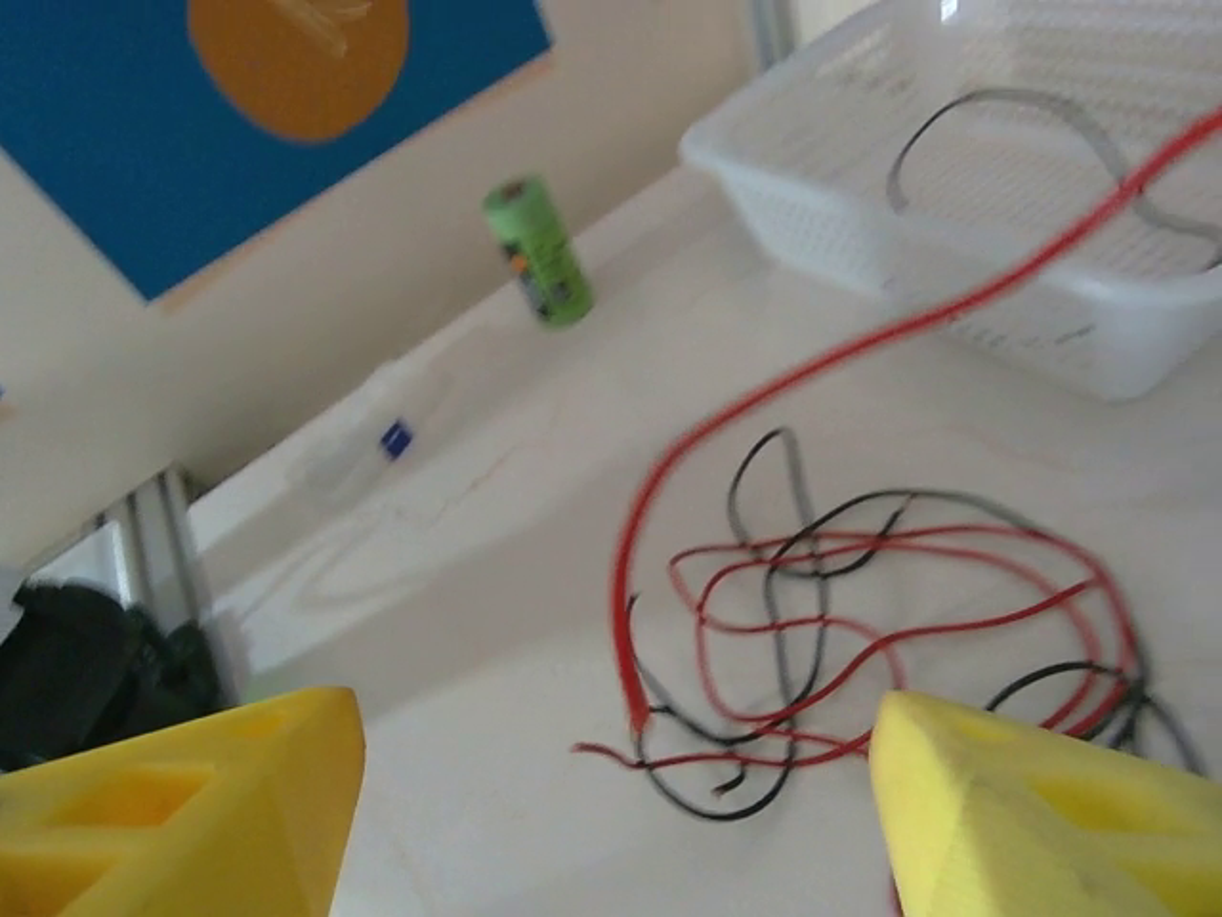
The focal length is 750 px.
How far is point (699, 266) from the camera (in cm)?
59.2
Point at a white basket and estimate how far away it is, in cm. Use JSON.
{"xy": [804, 148], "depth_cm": 55.0}
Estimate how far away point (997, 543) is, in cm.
35.4
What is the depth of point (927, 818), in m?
0.080
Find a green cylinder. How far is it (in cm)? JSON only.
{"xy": [520, 211], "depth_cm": 53.3}
